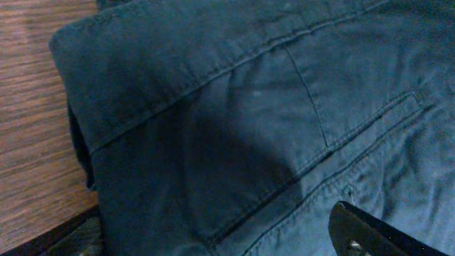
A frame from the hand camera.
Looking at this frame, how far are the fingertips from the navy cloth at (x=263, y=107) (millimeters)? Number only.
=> 49
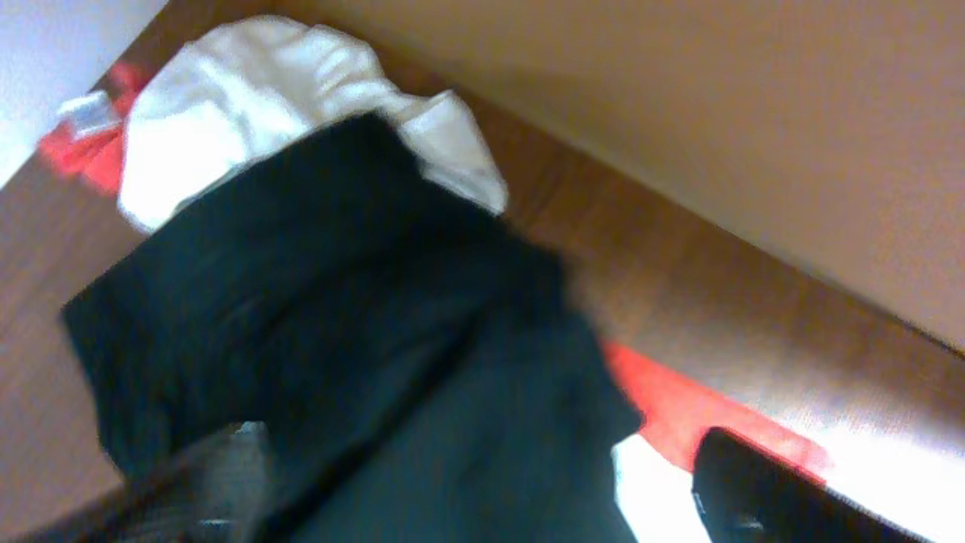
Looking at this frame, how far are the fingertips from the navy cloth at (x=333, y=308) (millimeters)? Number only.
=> 255
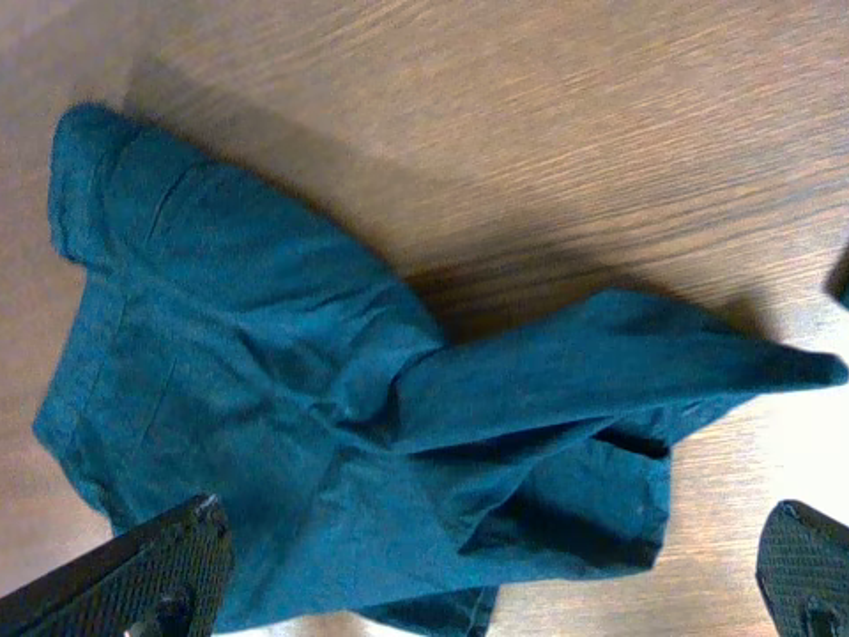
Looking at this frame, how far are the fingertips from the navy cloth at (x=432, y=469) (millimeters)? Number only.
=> 199
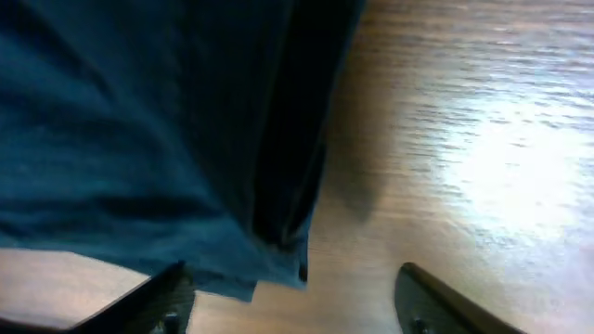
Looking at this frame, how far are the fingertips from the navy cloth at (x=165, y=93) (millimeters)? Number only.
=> 67
